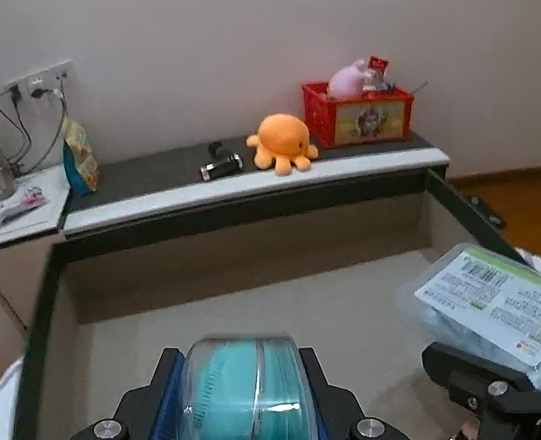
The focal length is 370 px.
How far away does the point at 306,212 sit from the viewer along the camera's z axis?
0.246 meters

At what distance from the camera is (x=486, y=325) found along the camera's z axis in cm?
13.1

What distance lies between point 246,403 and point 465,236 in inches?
7.92

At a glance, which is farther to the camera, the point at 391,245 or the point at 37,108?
the point at 37,108

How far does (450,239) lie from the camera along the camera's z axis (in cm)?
24.0

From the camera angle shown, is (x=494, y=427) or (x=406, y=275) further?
(x=406, y=275)

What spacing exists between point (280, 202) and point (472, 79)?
1.552 meters

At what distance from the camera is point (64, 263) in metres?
0.211

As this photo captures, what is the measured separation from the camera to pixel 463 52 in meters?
1.276

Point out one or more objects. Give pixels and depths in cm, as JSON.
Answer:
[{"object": "red crate", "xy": [358, 112], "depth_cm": 108.1}, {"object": "teal insert", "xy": [247, 425], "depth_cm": 7.8}]

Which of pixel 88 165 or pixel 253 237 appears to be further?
pixel 88 165

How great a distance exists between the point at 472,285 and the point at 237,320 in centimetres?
14.0

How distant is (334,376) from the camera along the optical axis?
0.189 meters

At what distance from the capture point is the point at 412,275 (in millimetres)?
249

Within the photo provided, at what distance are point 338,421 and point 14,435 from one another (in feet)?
0.447

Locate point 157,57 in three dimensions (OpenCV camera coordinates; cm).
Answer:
(-33.3, -50.9, 102.4)

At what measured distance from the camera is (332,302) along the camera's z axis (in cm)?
23.3

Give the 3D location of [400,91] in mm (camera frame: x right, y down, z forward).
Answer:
(441, -438, 1142)
